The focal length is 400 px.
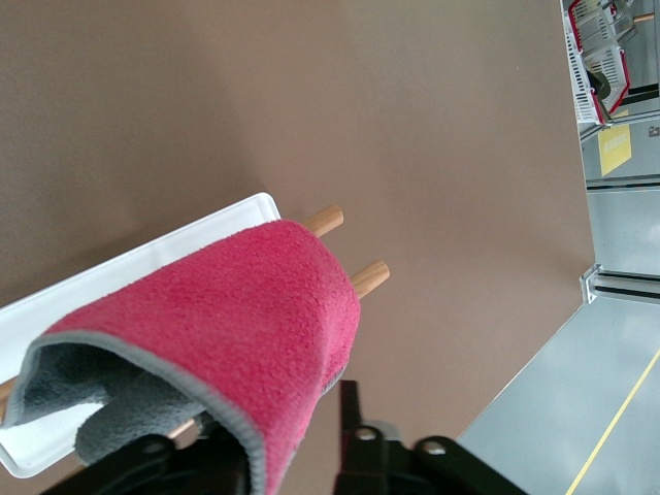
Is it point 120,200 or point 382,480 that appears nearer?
point 382,480

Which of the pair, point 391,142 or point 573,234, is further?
point 573,234

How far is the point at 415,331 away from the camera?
1.486ft

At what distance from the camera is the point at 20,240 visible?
0.25 m

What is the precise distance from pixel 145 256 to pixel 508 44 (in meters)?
0.52

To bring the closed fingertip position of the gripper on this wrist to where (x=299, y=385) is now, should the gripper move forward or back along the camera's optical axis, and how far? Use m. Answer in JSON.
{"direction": "back", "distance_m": 0.044}

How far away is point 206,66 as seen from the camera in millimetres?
306

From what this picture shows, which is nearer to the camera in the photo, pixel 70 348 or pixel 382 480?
pixel 382 480

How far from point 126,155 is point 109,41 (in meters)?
0.08

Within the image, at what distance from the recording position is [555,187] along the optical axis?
617 millimetres

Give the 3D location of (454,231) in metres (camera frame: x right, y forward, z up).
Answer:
(0.147, 0.484, 0.025)

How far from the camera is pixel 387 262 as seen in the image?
422 mm

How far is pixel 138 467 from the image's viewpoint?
10.0cm

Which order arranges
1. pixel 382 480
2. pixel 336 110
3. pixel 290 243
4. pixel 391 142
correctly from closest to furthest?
pixel 382 480
pixel 290 243
pixel 336 110
pixel 391 142

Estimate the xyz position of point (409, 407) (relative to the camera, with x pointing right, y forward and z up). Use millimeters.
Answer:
(88, 455, -178)

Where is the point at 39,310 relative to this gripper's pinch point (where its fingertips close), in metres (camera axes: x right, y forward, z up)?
(-0.174, 0.084, 0.025)

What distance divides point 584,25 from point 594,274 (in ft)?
4.75

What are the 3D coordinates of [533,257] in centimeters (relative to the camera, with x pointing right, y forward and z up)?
(29.8, 59.2, -0.8)

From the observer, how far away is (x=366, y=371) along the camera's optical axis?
41.3 cm

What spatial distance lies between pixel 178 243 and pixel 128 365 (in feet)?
0.51

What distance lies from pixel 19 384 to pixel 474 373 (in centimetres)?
49.6

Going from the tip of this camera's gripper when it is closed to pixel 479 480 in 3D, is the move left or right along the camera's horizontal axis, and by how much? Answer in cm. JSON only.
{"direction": "right", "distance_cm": 4.5}

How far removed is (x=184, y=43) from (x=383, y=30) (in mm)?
208

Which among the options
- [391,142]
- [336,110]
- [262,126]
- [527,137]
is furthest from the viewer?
[527,137]

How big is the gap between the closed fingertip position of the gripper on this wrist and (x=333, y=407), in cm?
24.6

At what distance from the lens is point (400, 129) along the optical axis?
0.42 m

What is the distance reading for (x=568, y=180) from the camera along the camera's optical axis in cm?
64.0
